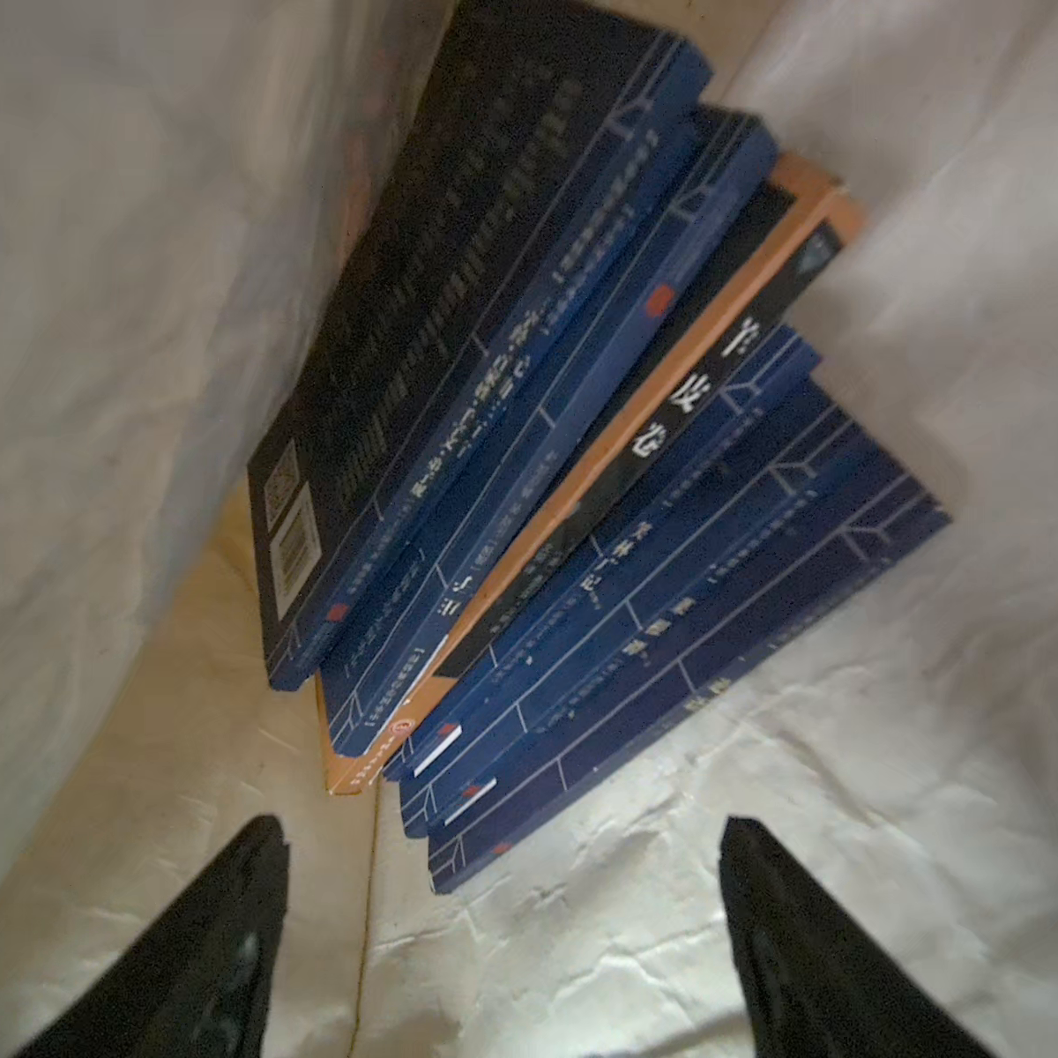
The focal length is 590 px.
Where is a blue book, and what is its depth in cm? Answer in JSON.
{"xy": [398, 629], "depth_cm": 15.2}
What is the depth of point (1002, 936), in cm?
11.0
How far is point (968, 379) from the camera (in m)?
0.131
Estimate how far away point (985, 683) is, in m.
0.120
